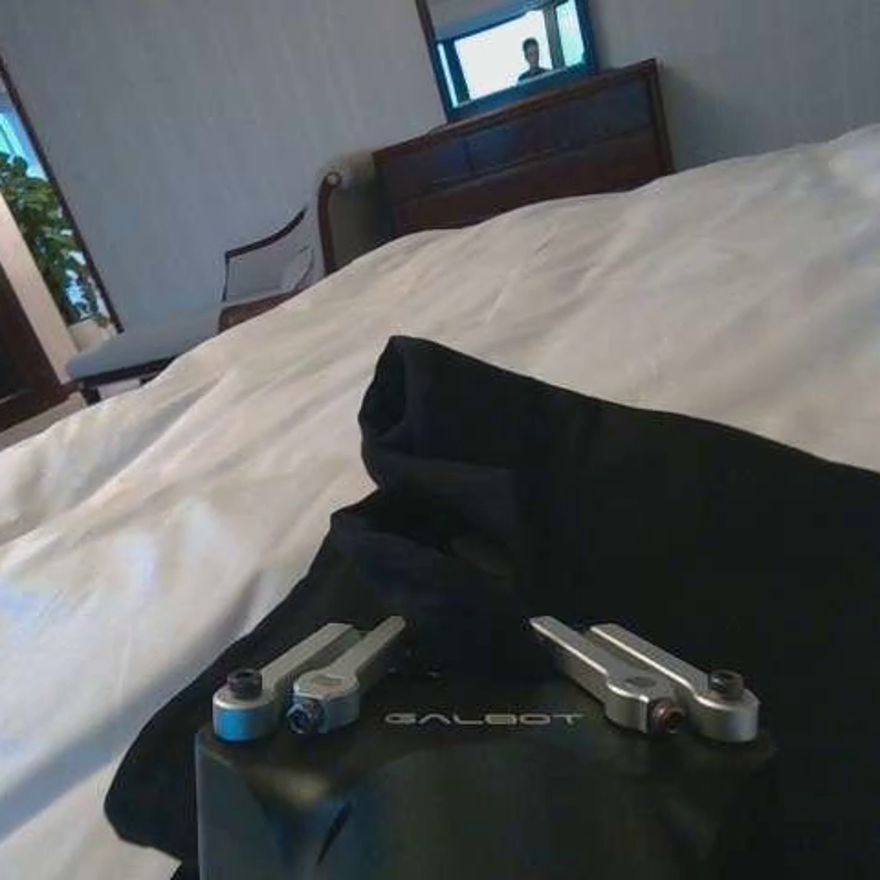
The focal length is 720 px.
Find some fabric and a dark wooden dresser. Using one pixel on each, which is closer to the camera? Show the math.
Fabric: at (813, 297), depth ≈ 48.5 cm
Dark wooden dresser: at (585, 138), depth ≈ 272.3 cm
Compare the depths: 48.5 < 272.3
Answer: fabric
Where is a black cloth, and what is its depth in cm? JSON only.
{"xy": [855, 587], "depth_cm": 23.3}
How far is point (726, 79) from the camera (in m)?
2.93
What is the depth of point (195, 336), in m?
3.31
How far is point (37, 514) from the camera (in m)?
0.60
